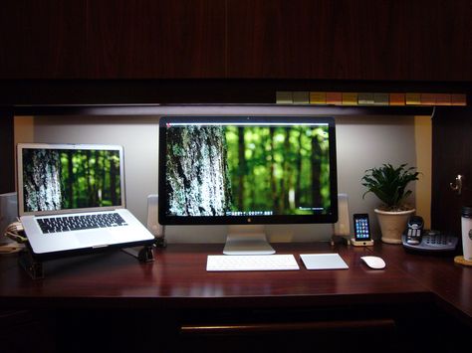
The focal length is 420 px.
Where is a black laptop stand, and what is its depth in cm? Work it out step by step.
Position in the image: (39, 264)
Edges: (20, 264), (153, 253)
Size in the image = sqrt((153 - 20)**2 + (264 - 253)**2) = 133 px
True size ~ 39.8 cm
Depth = focal length * true size / size in the image = 420 * 39.8 / 133 = 125.7 cm
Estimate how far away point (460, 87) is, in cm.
138.7
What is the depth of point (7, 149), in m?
1.54
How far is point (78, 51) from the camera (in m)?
1.32
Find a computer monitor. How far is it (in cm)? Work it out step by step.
Position in the image: (246, 175)
Edges: (158, 175), (336, 173)
Size in the image = sqrt((336 - 158)**2 + (175 - 173)**2) = 178 px
True size ~ 59.8 cm
Depth = focal length * true size / size in the image = 420 * 59.8 / 178 = 141.1 cm
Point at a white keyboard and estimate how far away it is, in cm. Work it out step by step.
Position in the image: (251, 263)
Edges: (206, 263), (296, 263)
Size in the image = 296 - 206 = 90 px
True size ~ 27.5 cm
Depth = focal length * true size / size in the image = 420 * 27.5 / 90 = 128.3 cm
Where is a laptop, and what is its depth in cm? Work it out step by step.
Position in the image: (75, 199)
Edges: (17, 157), (146, 244)
Size in the image = sqrt((146 - 17)**2 + (244 - 157)**2) = 156 px
True size ~ 51.2 cm
Depth = focal length * true size / size in the image = 420 * 51.2 / 156 = 137.8 cm
